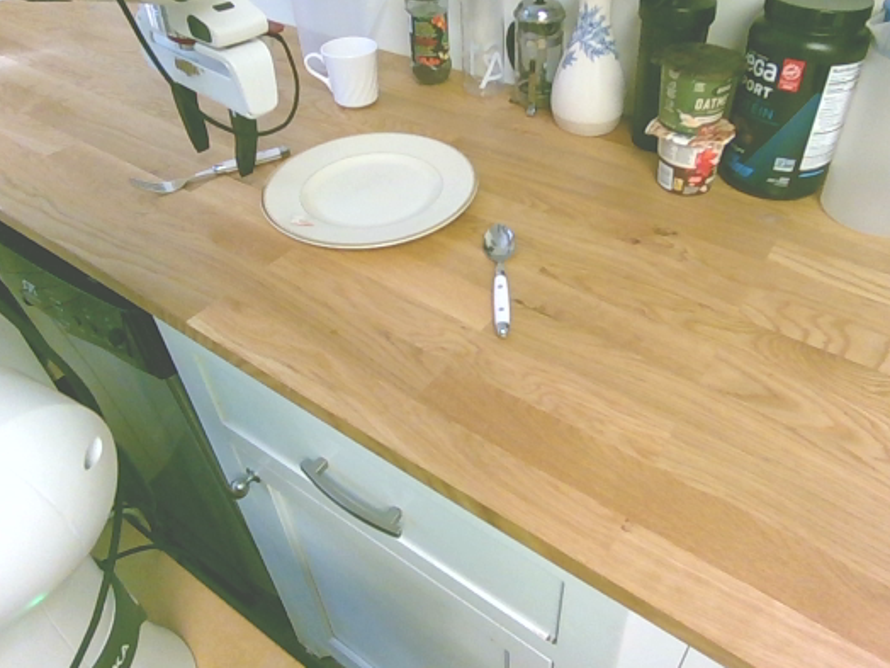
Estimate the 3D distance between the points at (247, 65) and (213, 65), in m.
0.06
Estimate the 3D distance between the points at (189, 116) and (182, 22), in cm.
16.1
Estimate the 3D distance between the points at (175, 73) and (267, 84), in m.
0.14
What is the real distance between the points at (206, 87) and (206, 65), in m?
0.03
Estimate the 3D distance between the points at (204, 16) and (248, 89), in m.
0.08
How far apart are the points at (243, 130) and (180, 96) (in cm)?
10.5
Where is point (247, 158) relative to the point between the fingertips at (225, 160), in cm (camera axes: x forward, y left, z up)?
-3.9, -4.2, -0.4
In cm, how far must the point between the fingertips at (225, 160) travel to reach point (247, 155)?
6.0
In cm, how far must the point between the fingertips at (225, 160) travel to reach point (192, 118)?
6.1
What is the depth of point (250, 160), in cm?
79.3
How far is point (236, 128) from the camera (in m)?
0.75
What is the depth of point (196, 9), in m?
0.66
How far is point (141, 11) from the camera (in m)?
0.74
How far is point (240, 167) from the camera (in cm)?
79.0
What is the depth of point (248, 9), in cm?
68.6
